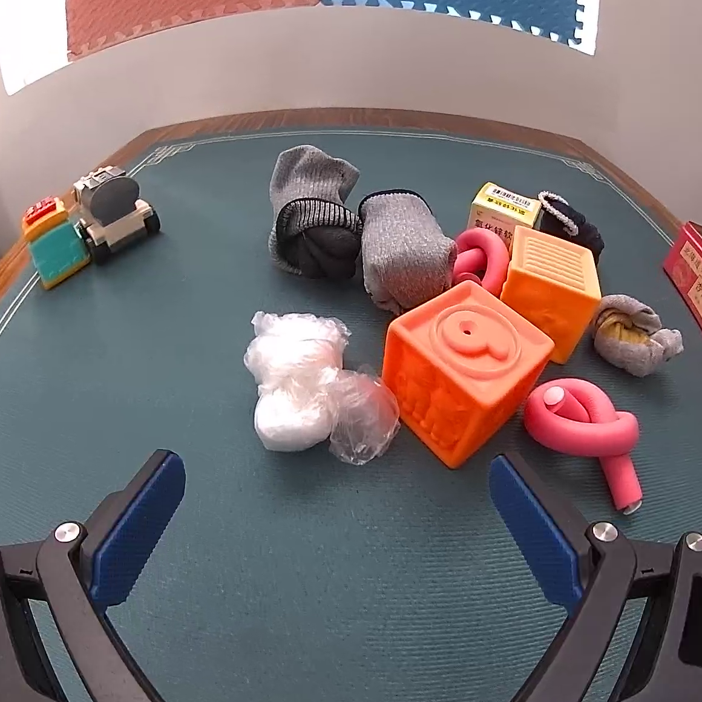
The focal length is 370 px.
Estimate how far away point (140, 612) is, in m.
0.110
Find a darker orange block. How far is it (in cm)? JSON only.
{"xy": [463, 359], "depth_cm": 13.7}
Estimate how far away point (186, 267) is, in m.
0.264
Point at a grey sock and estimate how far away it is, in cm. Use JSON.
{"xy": [409, 258], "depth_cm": 17.7}
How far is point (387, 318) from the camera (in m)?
0.224
